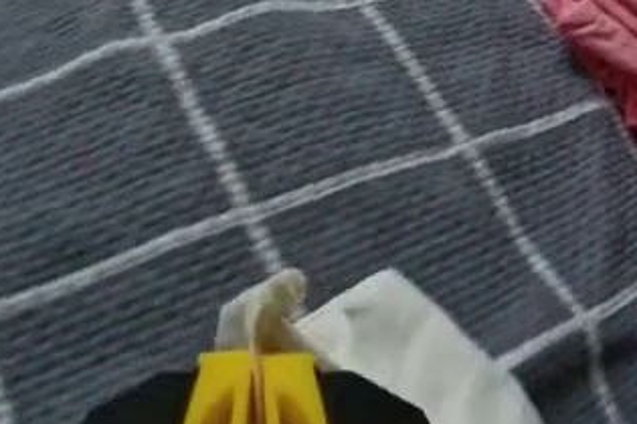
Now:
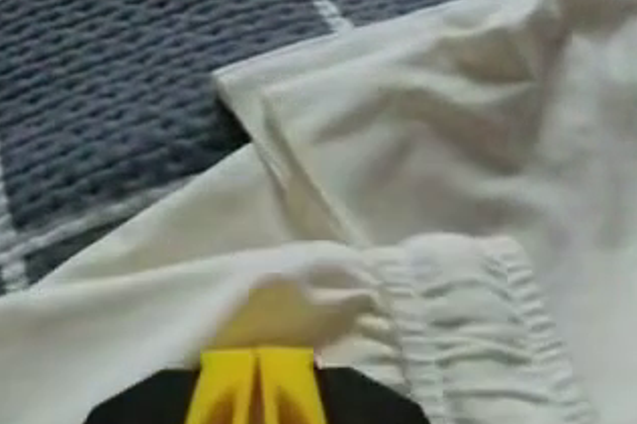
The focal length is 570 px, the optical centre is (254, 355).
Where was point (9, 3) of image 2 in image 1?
out of view
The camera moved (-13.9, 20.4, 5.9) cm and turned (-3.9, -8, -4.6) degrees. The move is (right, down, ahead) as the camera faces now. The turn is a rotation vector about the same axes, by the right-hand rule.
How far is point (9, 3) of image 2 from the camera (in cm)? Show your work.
In image 1: out of view, so can't triangulate
Depth by eye ≈ 27.7 cm
